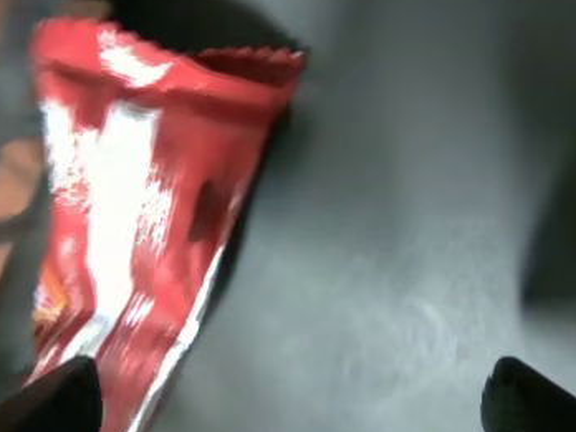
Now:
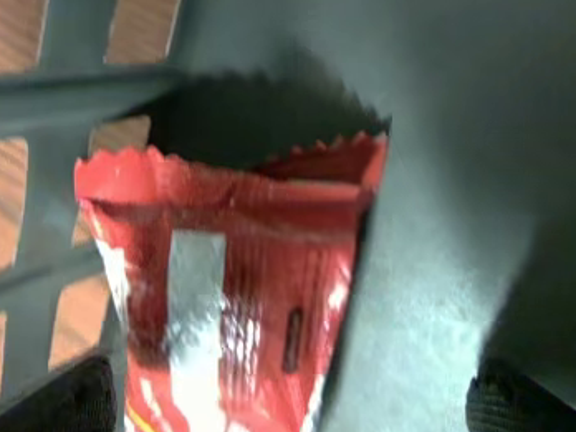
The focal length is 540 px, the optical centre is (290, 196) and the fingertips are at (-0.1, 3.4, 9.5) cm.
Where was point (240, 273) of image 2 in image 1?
[165, 146]
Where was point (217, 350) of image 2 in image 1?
[135, 210]
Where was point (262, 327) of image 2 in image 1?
[176, 197]
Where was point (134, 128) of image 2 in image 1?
[93, 8]
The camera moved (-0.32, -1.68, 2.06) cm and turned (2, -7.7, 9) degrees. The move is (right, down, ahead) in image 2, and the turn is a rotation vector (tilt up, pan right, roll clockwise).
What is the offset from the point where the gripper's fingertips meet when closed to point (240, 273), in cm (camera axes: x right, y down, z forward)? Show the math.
Match in image 1: (165, 146)
Lens distortion: small
Corrected for the turn = (165, 146) rotated by (-2, 7.7, -9) degrees = (235, 180)
Shift in y = 180 - 273 = -93 px
Pixels from centre = 180 - 196 = -16 px
Depth = (focal length × move down - pixels from centre × move ahead) / shift = (540 × (-1.68) - (-16) × 2.06) / (-93) = (-907.2 - (-32.96)) / (-93) = -874.24 / (-93) = 9.4 cm
Right of the camera = (x - centre x) × depth / focal length = (240 - 290) × 9.4 / 540 = -0.9 cm
Down from the camera = (y - centre y) × depth / focal length = (273 - 196) × 9.4 / 540 = 1.3 cm
Offset = (right, down, depth) - fingertips = (-0.9, 1.3, 9.4) - (-0.1, 3.4, 9.5) = (-0.8, -2.1, -0.1) cm
If I closed now, would that point be between the fingertips? no
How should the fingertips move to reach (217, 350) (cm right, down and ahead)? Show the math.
Match in image 1: (135, 210)
Lens distortion: small
Corrected for the turn = (135, 210) rotated by (-2, 7.7, -9) degrees = (216, 246)
Shift in y = 246 - 350 = -104 px
Pixels from centre = 246 - 196 = 50 px
Depth = (focal length × move down - pixels from centre × move ahead) / shift = (540 × (-1.68) - 50 × 2.06) / (-104) = (-907.2 - 103) / (-104) = -1010.2 / (-104) = 9.7 cm
Right of the camera = (x - centre x) × depth / focal length = (217 - 290) × 9.7 / 540 = -1.3 cm
Down from the camera = (y - centre y) × depth / focal length = (350 - 196) × 9.7 / 540 = 2.8 cm
Offset = (right, down, depth) - fingertips = (-1.3, 2.8, 9.7) - (-0.1, 3.4, 9.5) = (-1.2, -0.6, 0.2) cm
If I closed now, would that point be between the fingertips? yes
